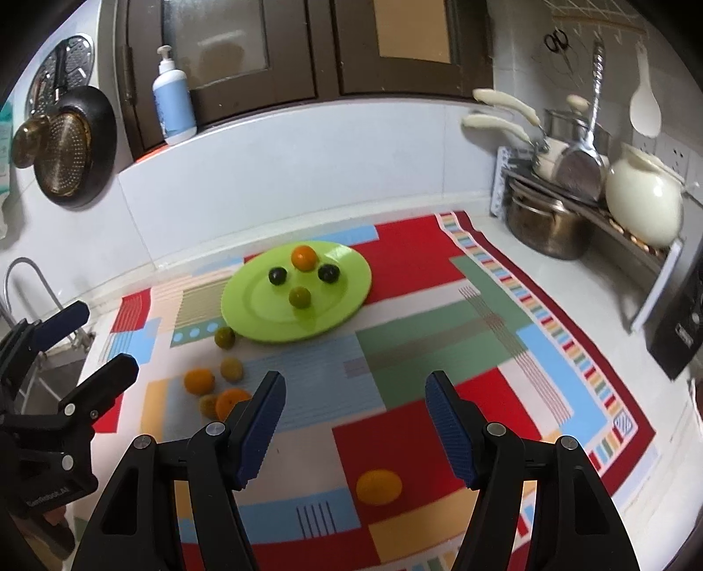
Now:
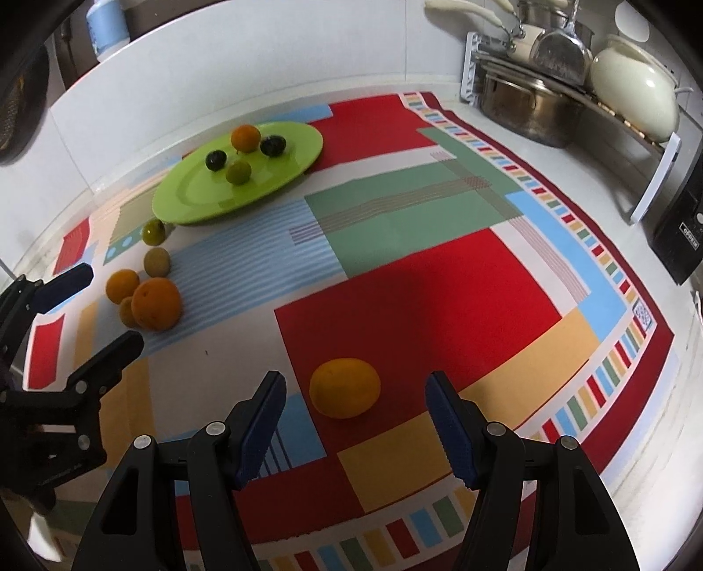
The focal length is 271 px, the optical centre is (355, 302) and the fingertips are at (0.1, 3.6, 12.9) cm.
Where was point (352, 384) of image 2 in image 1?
[383, 485]
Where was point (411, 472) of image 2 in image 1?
[415, 540]
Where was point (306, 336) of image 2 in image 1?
[354, 450]
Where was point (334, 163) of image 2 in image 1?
[380, 298]
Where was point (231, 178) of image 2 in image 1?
[293, 301]
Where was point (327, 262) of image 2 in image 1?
[371, 395]
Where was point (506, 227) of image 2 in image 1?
[511, 365]
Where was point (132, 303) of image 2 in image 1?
[216, 406]
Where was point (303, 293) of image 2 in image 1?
[354, 418]
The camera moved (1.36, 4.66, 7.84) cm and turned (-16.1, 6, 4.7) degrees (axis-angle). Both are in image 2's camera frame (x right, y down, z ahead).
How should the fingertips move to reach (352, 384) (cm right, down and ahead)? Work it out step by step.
Match in image 1: (383, 485)
Lens distortion: too large to triangulate
Estimated depth ≈ 12.3 cm
Right of the camera ≈ -0.2 cm
Down from the camera ≈ 3.9 cm
Offset = (right, down, depth) - fingertips = (-0.2, 3.9, 12.3) - (0.1, 3.6, 12.9) = (-0.3, 0.3, -0.6) cm
Between the fingers? yes
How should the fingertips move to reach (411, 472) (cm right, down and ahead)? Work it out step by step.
Match in image 1: (415, 540)
Lens distortion: too large to triangulate
Estimated depth ≈ 12.0 cm
Right of the camera ≈ 2.9 cm
Down from the camera ≈ 9.0 cm
Offset = (right, down, depth) - fingertips = (2.9, 9.0, 12.0) - (0.1, 3.6, 12.9) = (2.8, 5.4, -0.9) cm
Between the fingers? no
